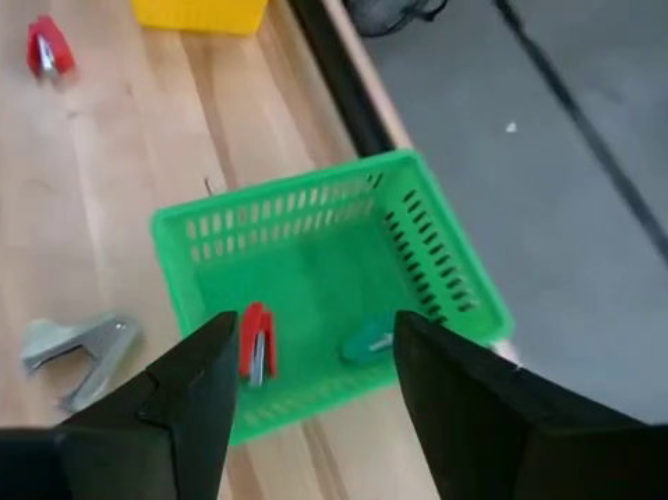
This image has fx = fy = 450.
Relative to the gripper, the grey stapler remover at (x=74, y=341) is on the left.
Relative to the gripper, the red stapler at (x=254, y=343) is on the left.
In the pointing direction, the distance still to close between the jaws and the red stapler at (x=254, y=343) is 11 cm.
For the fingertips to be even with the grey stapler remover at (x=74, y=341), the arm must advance 10 cm.
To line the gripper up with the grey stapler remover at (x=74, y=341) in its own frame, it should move 11 cm to the left and 7 cm down.
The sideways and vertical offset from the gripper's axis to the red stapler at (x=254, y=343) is 2 cm to the left and 7 cm down.
